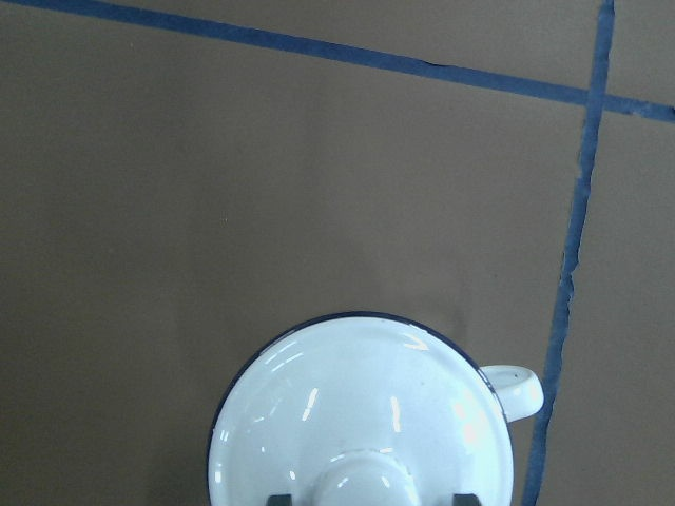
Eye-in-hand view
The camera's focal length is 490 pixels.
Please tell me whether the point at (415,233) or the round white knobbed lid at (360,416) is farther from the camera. The point at (415,233) is further.
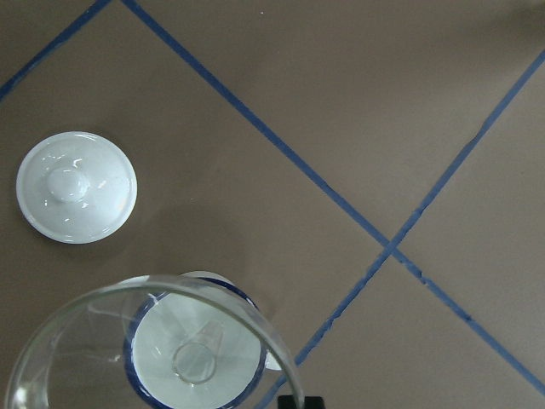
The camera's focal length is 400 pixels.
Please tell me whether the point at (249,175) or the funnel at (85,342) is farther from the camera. The point at (249,175) is further.
